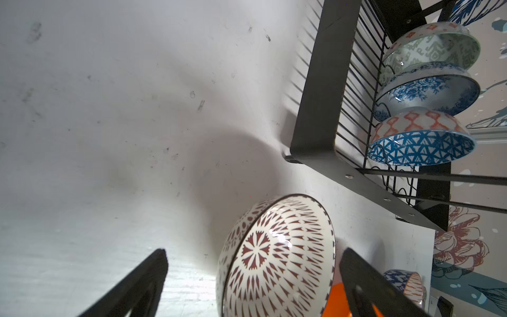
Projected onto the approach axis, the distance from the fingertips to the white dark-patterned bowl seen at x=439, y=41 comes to 22.6cm.
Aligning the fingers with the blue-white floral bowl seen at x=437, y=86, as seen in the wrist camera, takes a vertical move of 5.2cm up.
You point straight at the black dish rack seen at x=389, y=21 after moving 23.4cm right and 14.0cm up.
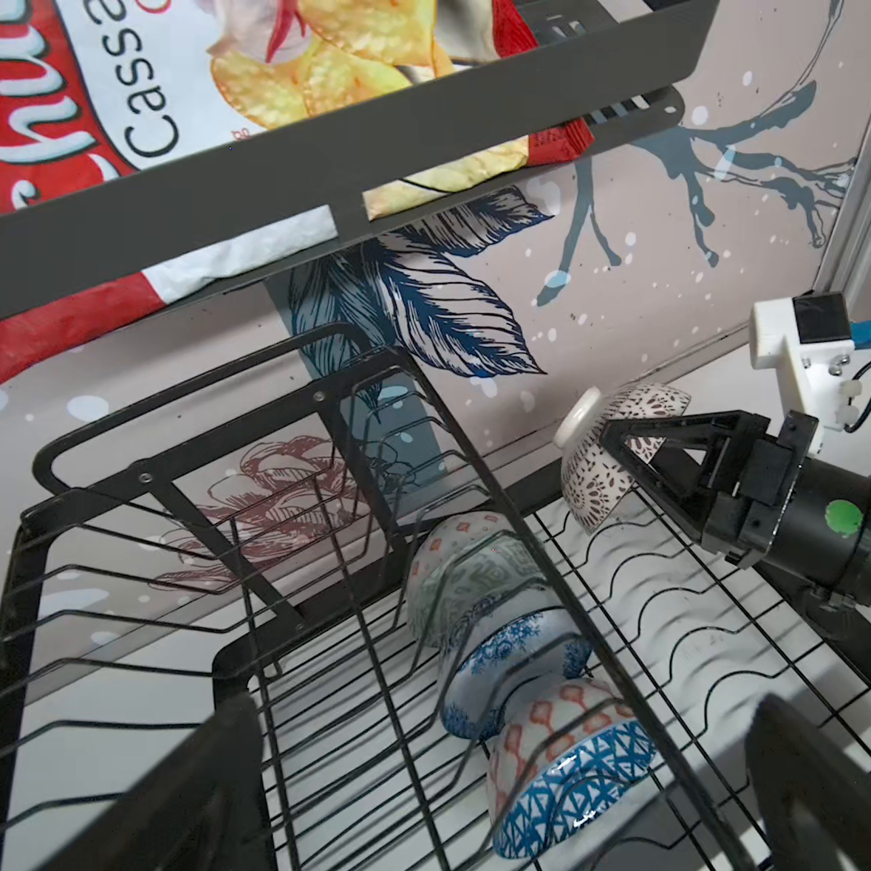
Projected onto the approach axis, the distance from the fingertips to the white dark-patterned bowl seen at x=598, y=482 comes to 21.9cm.
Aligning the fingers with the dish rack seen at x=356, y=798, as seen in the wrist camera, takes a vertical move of 28.7cm down.
